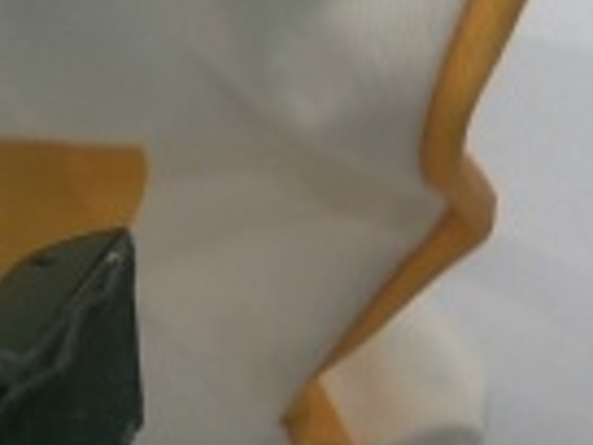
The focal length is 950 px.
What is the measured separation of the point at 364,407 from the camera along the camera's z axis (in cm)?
21.2

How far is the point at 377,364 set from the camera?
0.221 metres

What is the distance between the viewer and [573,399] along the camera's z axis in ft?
0.830

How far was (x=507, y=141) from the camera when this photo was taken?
0.337m

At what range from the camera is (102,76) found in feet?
0.484

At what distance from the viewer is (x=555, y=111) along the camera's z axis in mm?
346

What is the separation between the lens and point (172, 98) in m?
0.147

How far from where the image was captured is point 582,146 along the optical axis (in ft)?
1.079

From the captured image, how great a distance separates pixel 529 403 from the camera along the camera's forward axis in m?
0.254
